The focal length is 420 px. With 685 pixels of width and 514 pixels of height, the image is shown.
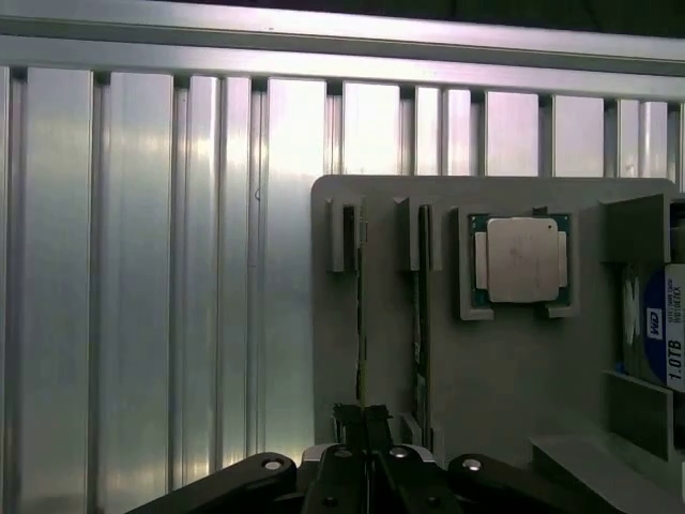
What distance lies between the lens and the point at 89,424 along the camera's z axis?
211mm

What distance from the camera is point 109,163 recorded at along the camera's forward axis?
21.4 centimetres

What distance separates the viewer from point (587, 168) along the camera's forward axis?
9.35 inches

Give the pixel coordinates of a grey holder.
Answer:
(503,387)

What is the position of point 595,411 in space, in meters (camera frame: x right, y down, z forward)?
(0.140, 0.082, 0.229)

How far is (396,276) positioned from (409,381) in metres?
0.06

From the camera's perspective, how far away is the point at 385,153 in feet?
0.74

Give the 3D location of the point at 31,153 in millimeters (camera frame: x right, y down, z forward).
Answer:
(-156, -54, 210)

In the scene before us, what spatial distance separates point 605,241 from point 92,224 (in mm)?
273

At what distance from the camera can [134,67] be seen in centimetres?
21.6

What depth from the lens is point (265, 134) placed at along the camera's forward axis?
22.3cm

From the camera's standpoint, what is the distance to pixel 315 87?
22.4cm

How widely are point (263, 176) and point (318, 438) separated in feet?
0.46

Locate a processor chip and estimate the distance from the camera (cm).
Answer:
(523, 260), 21.2 cm

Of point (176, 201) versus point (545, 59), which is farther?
point (545, 59)

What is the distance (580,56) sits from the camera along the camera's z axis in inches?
9.46

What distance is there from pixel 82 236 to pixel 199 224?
5.8 cm

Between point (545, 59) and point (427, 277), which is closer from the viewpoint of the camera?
point (427, 277)

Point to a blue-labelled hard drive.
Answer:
(669, 343)
